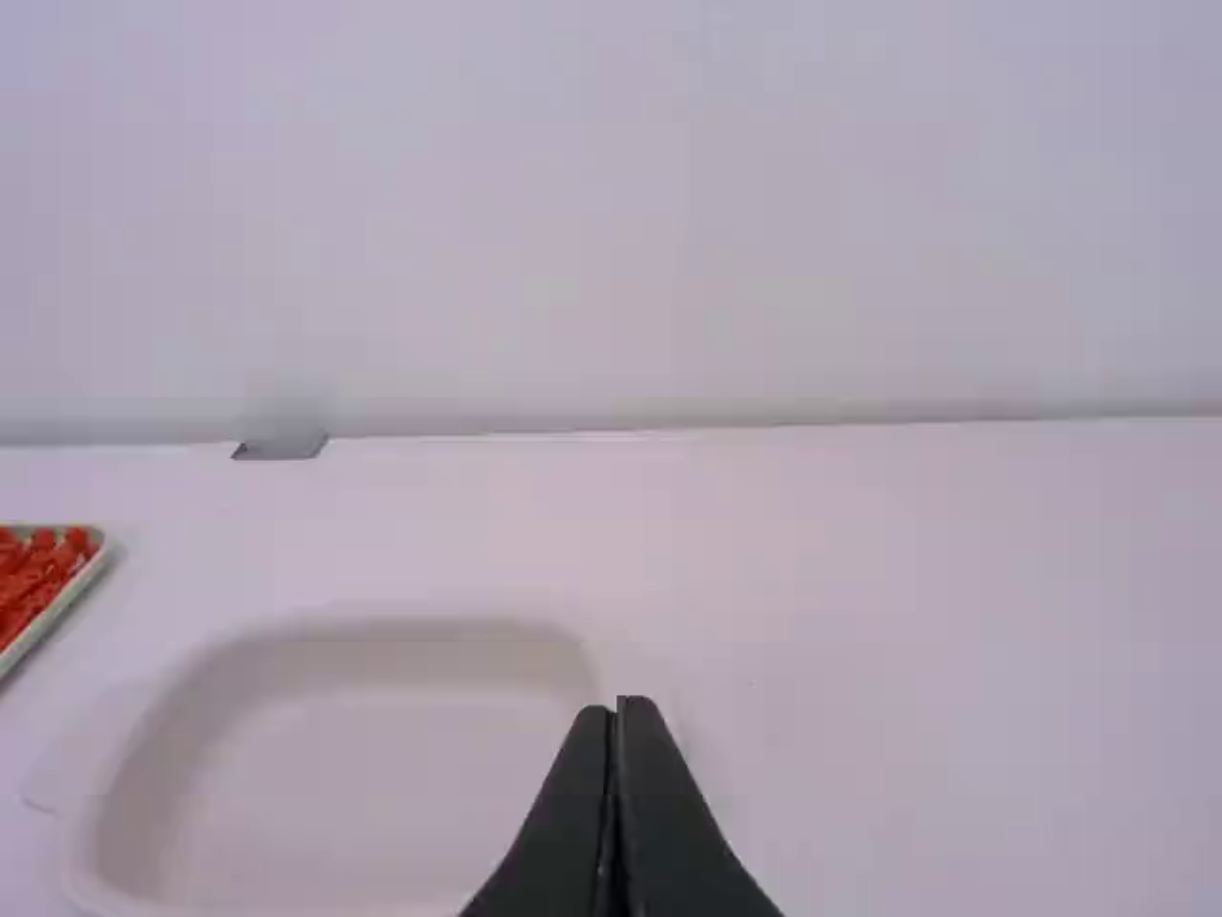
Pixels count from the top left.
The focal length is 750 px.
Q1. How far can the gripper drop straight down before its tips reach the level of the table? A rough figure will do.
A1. 0.19 m

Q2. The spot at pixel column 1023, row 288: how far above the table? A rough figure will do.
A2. 0.10 m

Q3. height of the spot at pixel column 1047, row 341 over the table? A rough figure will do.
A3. 0.06 m

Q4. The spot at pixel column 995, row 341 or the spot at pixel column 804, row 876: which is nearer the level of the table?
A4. the spot at pixel column 804, row 876

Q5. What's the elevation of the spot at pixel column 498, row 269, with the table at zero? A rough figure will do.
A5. 0.12 m

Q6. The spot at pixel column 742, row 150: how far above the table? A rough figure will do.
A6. 0.20 m

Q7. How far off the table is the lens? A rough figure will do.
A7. 0.27 m

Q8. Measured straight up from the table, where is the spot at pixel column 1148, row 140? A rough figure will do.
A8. 0.20 m

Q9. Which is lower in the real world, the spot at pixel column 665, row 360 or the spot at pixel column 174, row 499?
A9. the spot at pixel column 174, row 499

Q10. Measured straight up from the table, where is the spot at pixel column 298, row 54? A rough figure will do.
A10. 0.26 m

